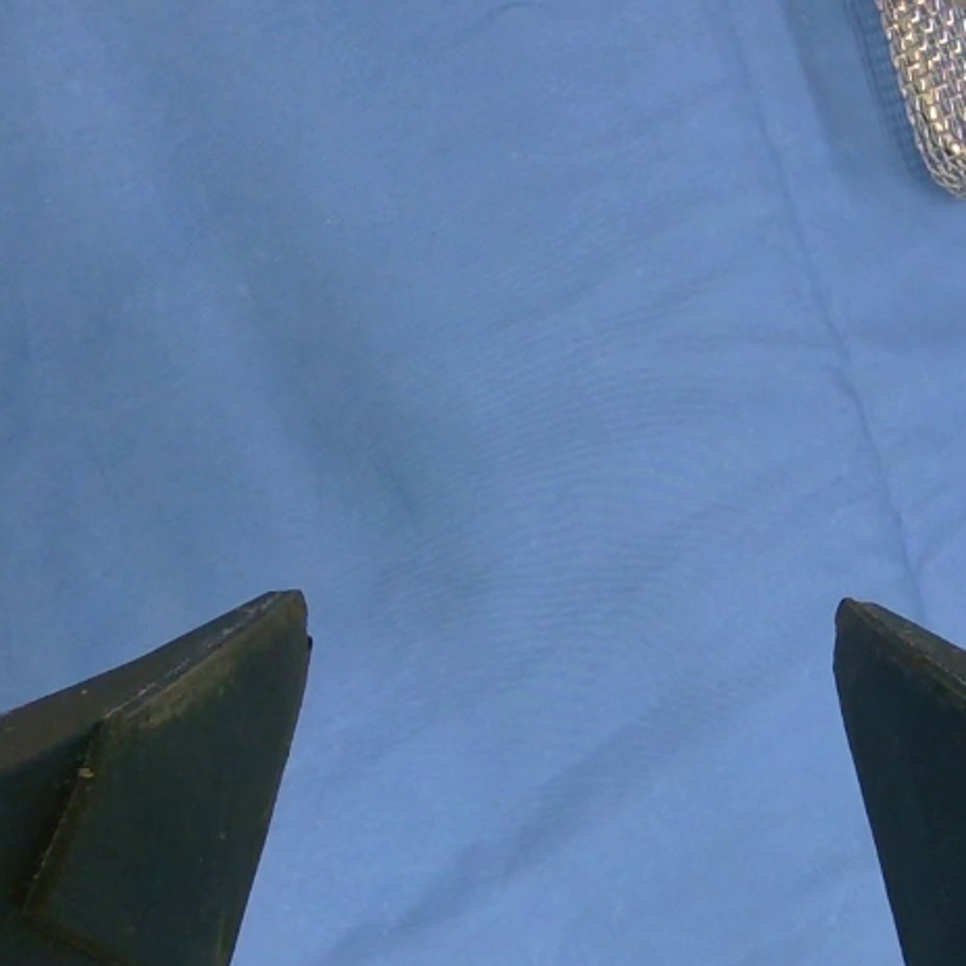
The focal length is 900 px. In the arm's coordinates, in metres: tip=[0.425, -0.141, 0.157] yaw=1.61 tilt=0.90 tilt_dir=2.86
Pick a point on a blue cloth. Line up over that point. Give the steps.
Blue cloth: at (463, 313)
Going straight down, the gripper lands at: (414, 548)
Gap right in the image ≈ 0.015 m
Gap up in the image ≈ 0.070 m
Image right, in the arm's axes = (cos(yaw), sin(yaw)) = (cos(1.61), sin(1.61)) = (-0.039, 0.999)
Image up, in the arm's axes = (-sin(yaw), cos(yaw)) = (-0.999, -0.039)
Move = gap right * image right + gap up * image up = 0.015 * (-0.039, 0.999) + 0.070 * (-0.999, -0.039) = (-0.071, 0.012) m
New position = tip + move = (0.425, -0.141) + (-0.071, 0.012) = (0.354, -0.129) m
Distance to move = sqrt((-0.071)^2 + 0.012^2) = 0.072 m
Lined up to begin with (within 0.02 m)? 0.072 >= 0.02, so no
